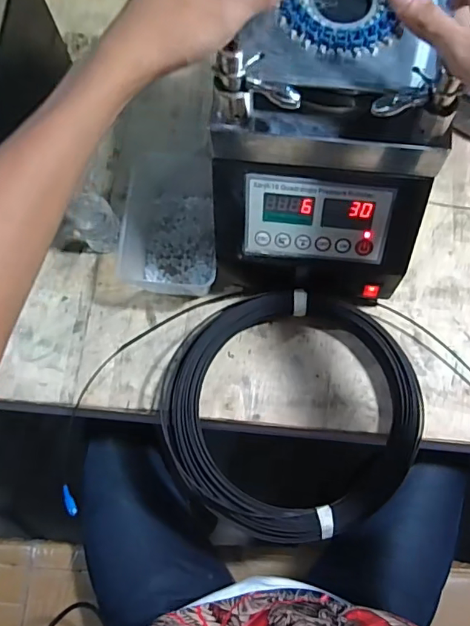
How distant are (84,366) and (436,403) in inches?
18.13

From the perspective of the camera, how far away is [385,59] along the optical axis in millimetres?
439

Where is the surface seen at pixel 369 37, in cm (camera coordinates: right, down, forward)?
(11.5, -22.4, 43.9)

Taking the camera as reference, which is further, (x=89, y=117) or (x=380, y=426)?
(x=380, y=426)

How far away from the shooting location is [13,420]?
4.407ft

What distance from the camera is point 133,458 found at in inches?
28.30

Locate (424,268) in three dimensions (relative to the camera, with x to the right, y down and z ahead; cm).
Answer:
(26.1, -5.5, 66.1)

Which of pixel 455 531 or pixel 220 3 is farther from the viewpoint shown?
pixel 455 531

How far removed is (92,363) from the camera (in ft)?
2.119

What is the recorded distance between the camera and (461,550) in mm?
683

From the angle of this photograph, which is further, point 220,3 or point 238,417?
point 238,417

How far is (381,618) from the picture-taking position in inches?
13.19

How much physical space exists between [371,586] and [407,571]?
0.053 metres

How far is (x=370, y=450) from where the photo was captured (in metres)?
0.568

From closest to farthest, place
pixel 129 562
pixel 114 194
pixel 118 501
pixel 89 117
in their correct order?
pixel 89 117 < pixel 129 562 < pixel 118 501 < pixel 114 194

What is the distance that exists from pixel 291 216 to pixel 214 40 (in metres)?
0.196

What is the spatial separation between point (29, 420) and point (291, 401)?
99.1 cm

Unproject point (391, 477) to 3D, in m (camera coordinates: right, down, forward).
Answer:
(0.187, 0.200, 0.542)

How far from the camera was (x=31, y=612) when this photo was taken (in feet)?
2.192

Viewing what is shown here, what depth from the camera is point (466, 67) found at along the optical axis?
356mm

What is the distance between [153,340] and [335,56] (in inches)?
15.03

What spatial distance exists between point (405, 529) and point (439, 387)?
0.198m

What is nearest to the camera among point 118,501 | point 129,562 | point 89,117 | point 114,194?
point 89,117
